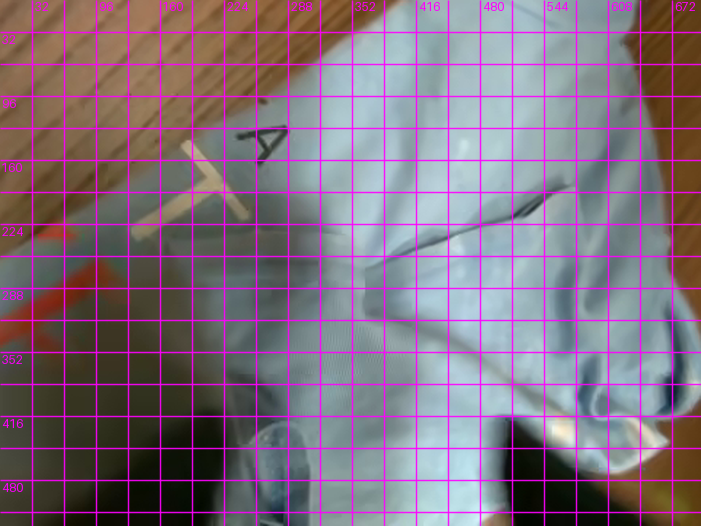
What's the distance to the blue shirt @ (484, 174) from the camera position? The camera is 17.0 centimetres from the blue shirt @ (484, 174).
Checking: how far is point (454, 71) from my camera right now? 15.8 centimetres, roughly.
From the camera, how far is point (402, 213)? The camera is 16.4 centimetres from point (402, 213).
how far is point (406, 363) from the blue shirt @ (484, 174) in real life approx 7.4 centimetres
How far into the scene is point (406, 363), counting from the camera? About 14.8 centimetres from the camera.
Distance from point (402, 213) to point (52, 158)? About 10.8 centimetres, straight-line.
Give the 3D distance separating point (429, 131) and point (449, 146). Estimated: 0.9 centimetres.
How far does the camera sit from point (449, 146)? Its depth is about 16.2 centimetres.
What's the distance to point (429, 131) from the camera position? Somewhere near 15.9 centimetres.
